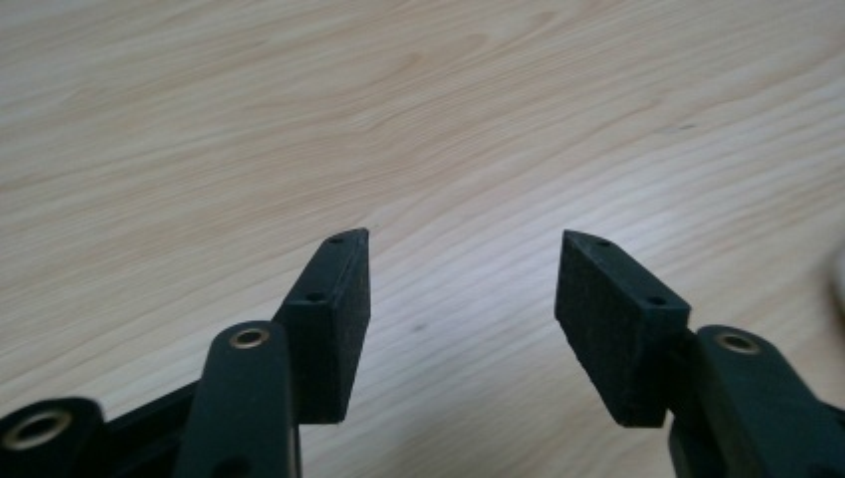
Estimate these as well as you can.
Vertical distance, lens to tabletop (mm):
146
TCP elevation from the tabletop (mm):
47
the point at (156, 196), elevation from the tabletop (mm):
0
